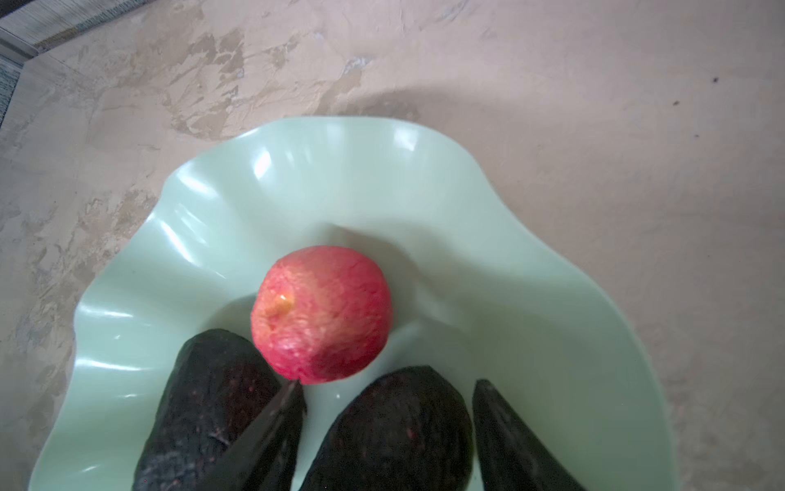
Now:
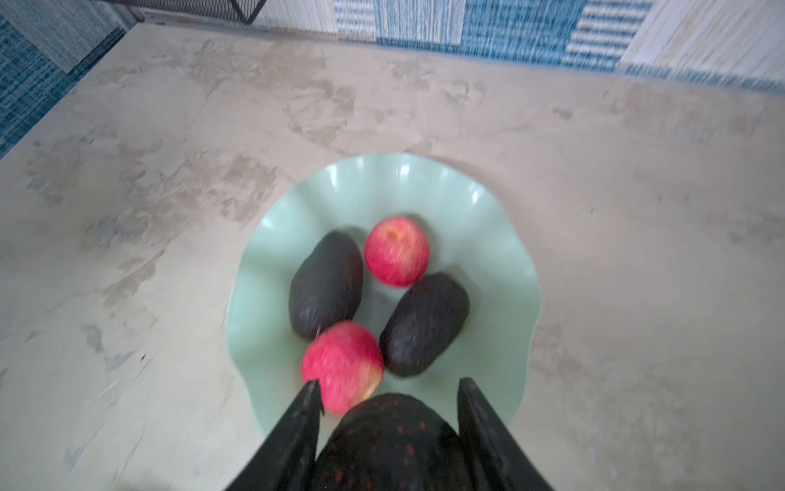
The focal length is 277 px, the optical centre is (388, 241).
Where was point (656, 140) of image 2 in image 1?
out of view
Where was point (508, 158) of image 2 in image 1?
[500, 37]
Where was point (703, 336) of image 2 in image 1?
out of view
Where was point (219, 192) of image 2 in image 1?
[112, 251]
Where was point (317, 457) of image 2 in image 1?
on the gripper
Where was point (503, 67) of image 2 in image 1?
out of view
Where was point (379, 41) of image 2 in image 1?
out of view
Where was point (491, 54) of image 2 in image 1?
out of view
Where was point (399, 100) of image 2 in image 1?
[303, 17]
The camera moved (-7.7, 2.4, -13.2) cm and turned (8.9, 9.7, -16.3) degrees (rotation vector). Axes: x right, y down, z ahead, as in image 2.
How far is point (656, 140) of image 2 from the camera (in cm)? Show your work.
Same point in image 1: out of view, so can't triangulate
Depth by eye ≈ 30.8 cm
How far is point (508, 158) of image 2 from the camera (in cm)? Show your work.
Same point in image 1: (500, 37)
Lens distortion: small, but non-square pixels can throw off triangulation
Depth by eye ≈ 31.6 cm
